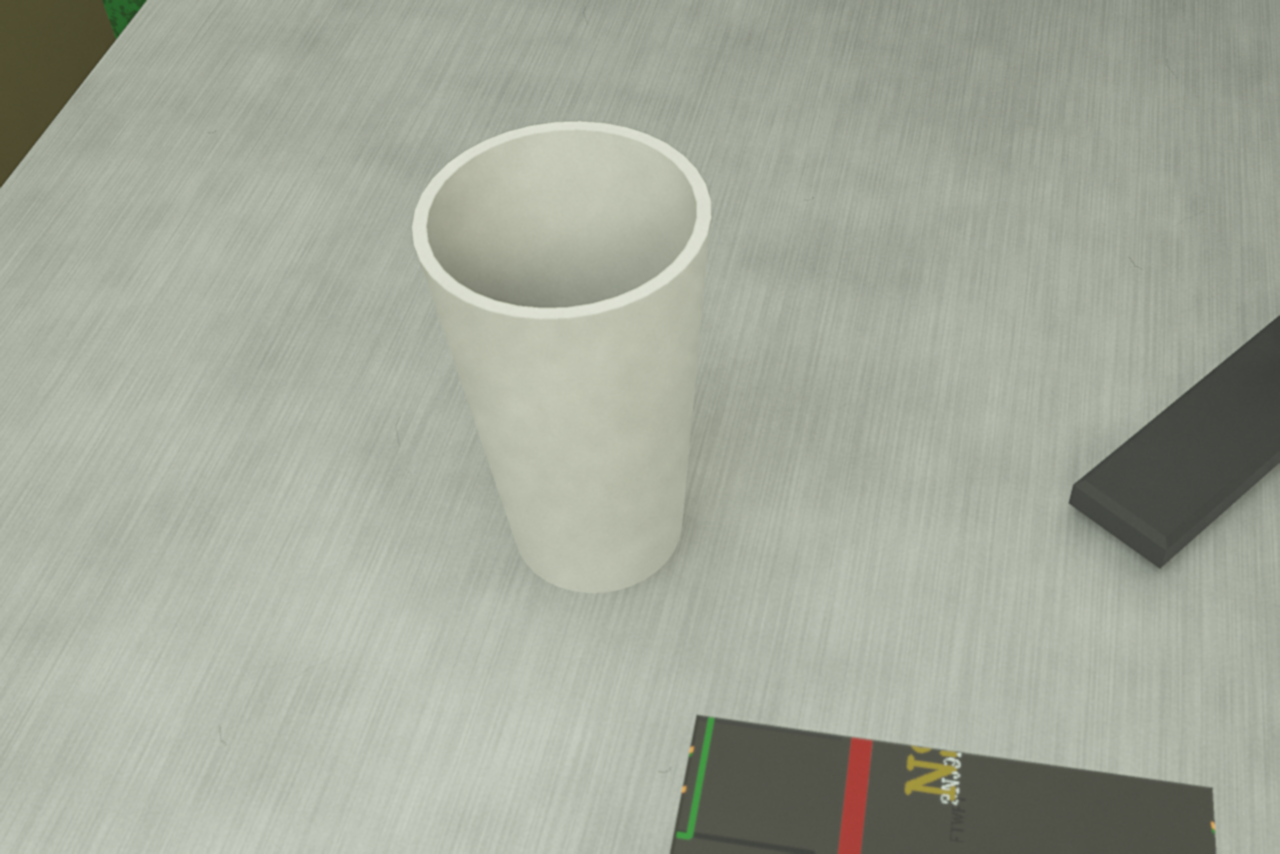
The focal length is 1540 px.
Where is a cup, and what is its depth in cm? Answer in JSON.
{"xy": [584, 371], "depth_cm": 33.2}
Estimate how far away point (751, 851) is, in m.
0.289
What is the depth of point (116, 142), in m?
0.548
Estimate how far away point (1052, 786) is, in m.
0.295
